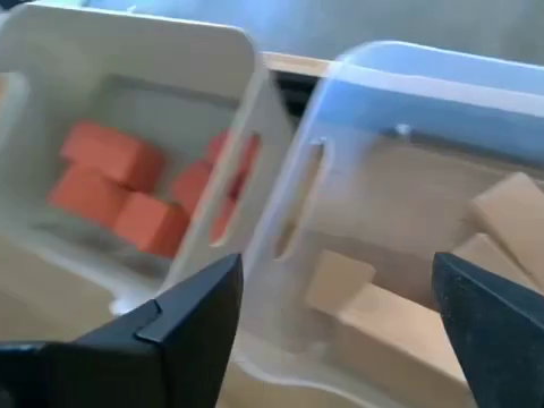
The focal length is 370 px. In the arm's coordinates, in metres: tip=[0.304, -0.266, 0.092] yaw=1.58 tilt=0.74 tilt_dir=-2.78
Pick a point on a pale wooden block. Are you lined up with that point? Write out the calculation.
Pale wooden block: at (342, 275)
Going straight down, the gripper lands at: (384, 297)
Offset right in the image ≈ -0.023 m
Offset up in the image ≈ 0.013 m
Image right, in the arm's axes = (cos(yaw), sin(yaw)) = (cos(1.58), sin(1.58)) = (-0.009, 1.000)
Image up, in the arm's axes = (-sin(yaw), cos(yaw)) = (-1.000, -0.009)
Move = offset right × image right + offset up × image up = -0.023 × (-0.009, 1.000) + 0.013 × (-1.000, -0.009) = (-0.013, -0.023) m
Target = tip + move = (0.304, -0.266) + (-0.013, -0.023) = (0.291, -0.289) m
Length of the move = √((-0.013)² + (-0.023)²) = 0.026 m
Lined up (within 0.02 m)? 0.026 ≥ 0.02, so no
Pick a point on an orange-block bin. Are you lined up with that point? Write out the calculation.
Orange-block bin: at (152, 224)
Going straight down, the gripper lands at: (384, 297)
Offset right in the image ≈ -0.129 m
Offset up in the image ≈ 0.042 m
Image right, in the arm's axes = (cos(yaw), sin(yaw)) = (cos(1.58), sin(1.58)) = (-0.009, 1.000)
Image up, in the arm's axes = (-sin(yaw), cos(yaw)) = (-1.000, -0.009)
Move = offset right × image right + offset up × image up = -0.129 × (-0.009, 1.000) + 0.042 × (-1.000, -0.009) = (-0.041, -0.129) m
Target = tip + move = (0.304, -0.266) + (-0.041, -0.129) = (0.263, -0.395) m
Length of the move = √((-0.041)² + (-0.129)²) = 0.135 m
Lined up (within 0.02 m)? 0.135 ≥ 0.02, so no
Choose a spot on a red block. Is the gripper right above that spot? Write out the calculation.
Red block: at (192, 180)
Going straight down, the gripper lands at: (384, 297)
Offset right in the image ≈ -0.111 m
Offset up in the image ≈ 0.072 m
Image right, in the arm's axes = (cos(yaw), sin(yaw)) = (cos(1.58), sin(1.58)) = (-0.009, 1.000)
Image up, in the arm's axes = (-sin(yaw), cos(yaw)) = (-1.000, -0.009)
Move = offset right × image right + offset up × image up = -0.111 × (-0.009, 1.000) + 0.072 × (-1.000, -0.009) = (-0.071, -0.112) m
Target = tip + move = (0.304, -0.266) + (-0.071, -0.112) = (0.233, -0.378) m
Length of the move = √((-0.071)² + (-0.112)²) = 0.133 m
Lined up (within 0.02 m)? 0.133 ≥ 0.02, so no
